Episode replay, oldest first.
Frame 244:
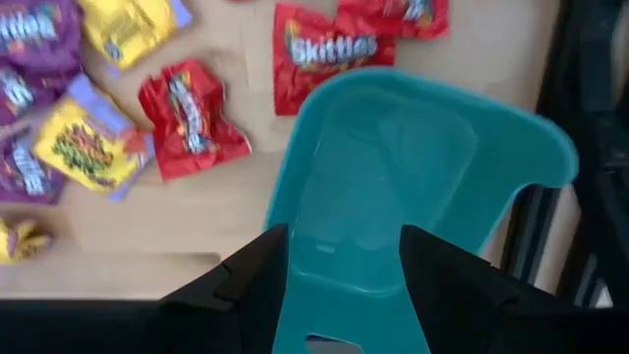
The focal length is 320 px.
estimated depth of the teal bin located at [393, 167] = 10 inches
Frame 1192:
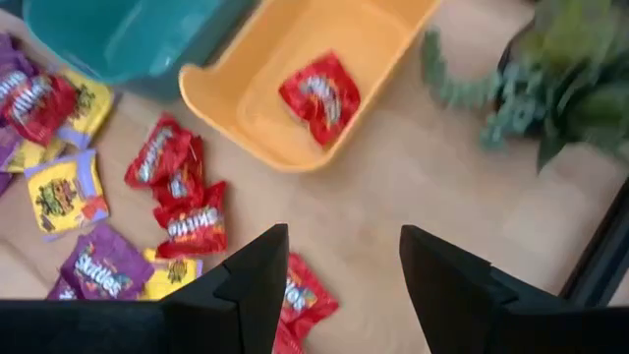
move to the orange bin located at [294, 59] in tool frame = left 1 inch; up 2 inches; forward 10 inches
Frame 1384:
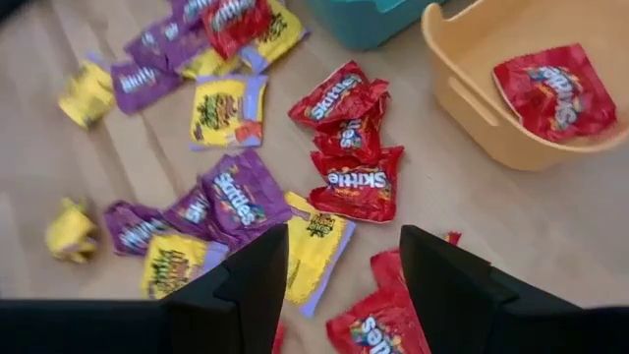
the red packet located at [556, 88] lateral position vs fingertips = right 7 inches
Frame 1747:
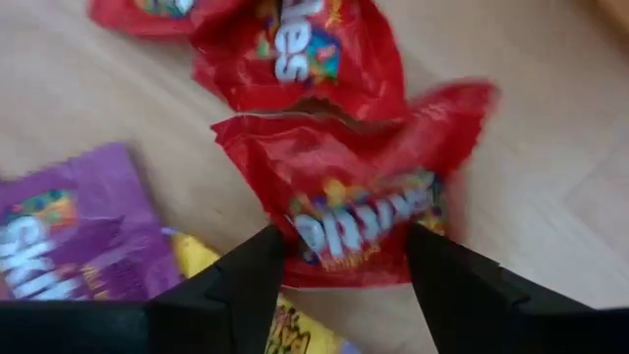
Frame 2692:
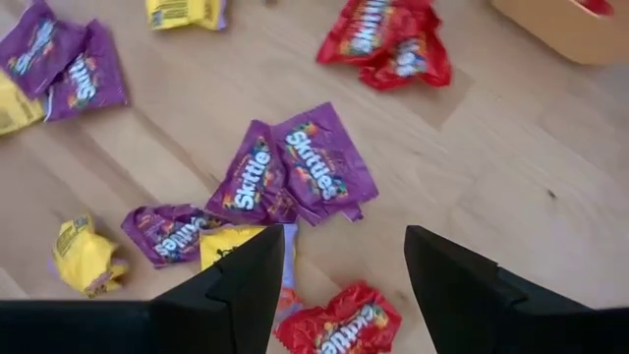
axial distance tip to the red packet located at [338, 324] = 3 inches
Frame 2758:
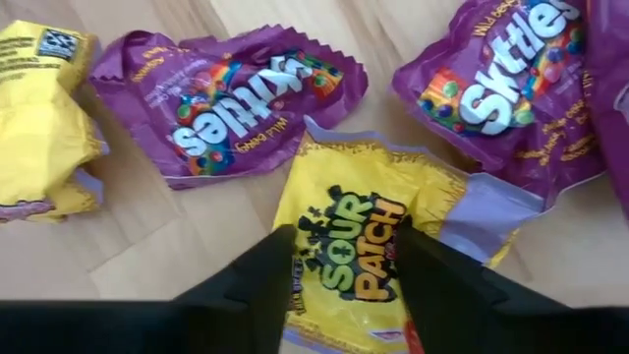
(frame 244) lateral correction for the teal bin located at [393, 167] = right
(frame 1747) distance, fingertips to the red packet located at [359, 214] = 1 inch
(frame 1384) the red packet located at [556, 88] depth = 9 inches
